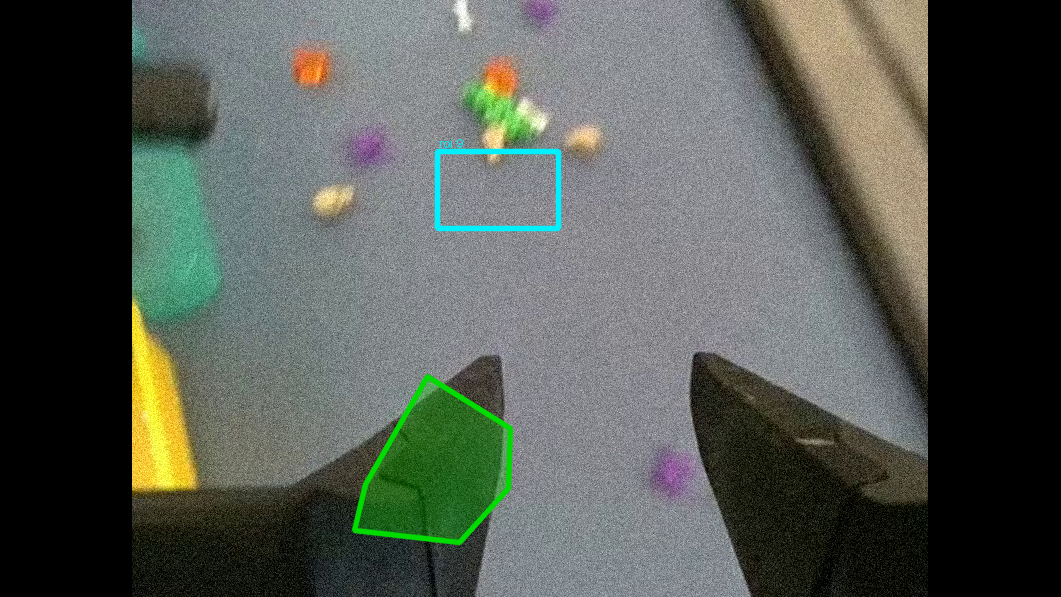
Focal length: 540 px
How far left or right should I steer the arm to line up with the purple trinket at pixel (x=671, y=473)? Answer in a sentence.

Measured left/right from the fingertips, the purple trinket at pixel (x=671, y=473) sits 0.062 m to the right.

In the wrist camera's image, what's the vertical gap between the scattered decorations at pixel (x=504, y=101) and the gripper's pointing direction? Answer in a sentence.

The gripper's vertical error to the scattered decorations at pixel (x=504, y=101), expressed in its own frame, is 0.051 m up.

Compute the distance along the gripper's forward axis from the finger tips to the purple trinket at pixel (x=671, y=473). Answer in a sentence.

Measured along the approach axis, the fingertips are short of the purple trinket at pixel (x=671, y=473) by 0.156 m.

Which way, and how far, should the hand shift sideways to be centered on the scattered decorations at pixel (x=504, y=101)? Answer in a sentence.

With respect to the gripper tips, the lateral displacement of the scattered decorations at pixel (x=504, y=101) is 0.038 m to the left.

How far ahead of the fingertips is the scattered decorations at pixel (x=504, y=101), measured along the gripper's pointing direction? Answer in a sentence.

In the pointing direction, the distance still to close between the jaws and the scattered decorations at pixel (x=504, y=101) is 0.291 m.

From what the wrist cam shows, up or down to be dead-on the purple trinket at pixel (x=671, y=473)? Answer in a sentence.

Pointing the TCP at the purple trinket at pixel (x=671, y=473) means moving it in the image down.

